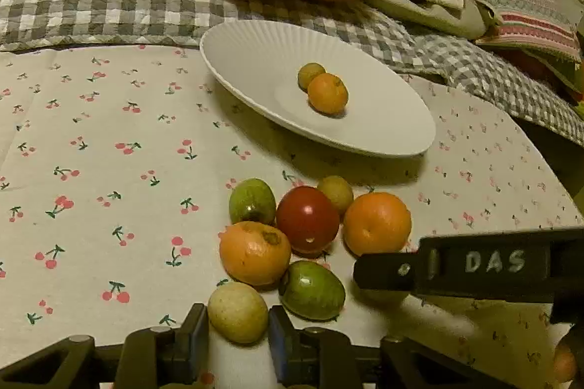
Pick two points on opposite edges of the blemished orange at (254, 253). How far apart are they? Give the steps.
True size ~ 3.6 cm
Edges: (219, 240), (287, 266)
Size in pixels = sqrt((287 - 219)**2 + (266 - 240)**2) = 73 px
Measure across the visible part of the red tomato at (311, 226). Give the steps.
True size ~ 3.7 cm
Edges: (287, 192), (326, 246)
Size in pixels = sqrt((326 - 287)**2 + (246 - 192)**2) = 67 px
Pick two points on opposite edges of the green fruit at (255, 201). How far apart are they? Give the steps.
True size ~ 2.6 cm
Edges: (228, 200), (275, 202)
Size in pixels = sqrt((275 - 228)**2 + (202 - 200)**2) = 47 px
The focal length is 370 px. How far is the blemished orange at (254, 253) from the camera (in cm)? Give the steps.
Distance = focal length * true size / size in pixels = 370 * 3.6 / 73 = 18.2 cm
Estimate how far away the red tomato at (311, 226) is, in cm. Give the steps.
Distance = focal length * true size / size in pixels = 370 * 3.7 / 67 = 20.4 cm
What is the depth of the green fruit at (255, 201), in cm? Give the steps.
Distance = focal length * true size / size in pixels = 370 * 2.6 / 47 = 20.5 cm
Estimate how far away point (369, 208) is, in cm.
20.8
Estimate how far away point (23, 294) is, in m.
0.16
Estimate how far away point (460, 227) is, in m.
0.26
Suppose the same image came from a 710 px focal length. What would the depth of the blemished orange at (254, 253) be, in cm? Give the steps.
Distance = focal length * true size / size in pixels = 710 * 3.6 / 73 = 35.0 cm
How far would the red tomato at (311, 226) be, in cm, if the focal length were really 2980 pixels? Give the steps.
Distance = focal length * true size / size in pixels = 2980 * 3.7 / 67 = 164.6 cm
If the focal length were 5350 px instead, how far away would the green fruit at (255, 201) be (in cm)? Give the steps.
Distance = focal length * true size / size in pixels = 5350 * 2.6 / 47 = 296.0 cm
